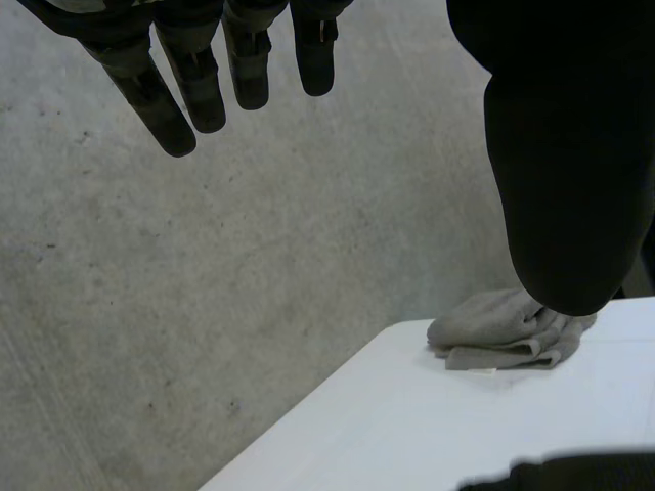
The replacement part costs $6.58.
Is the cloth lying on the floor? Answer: No, it's on the table.
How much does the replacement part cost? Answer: The replacement part costs $6.58.
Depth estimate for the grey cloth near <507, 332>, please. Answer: 58.5 cm
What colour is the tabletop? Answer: The tabletop is white.
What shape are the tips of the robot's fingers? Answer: The fingertips are rounded.
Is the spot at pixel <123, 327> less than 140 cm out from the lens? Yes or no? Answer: yes
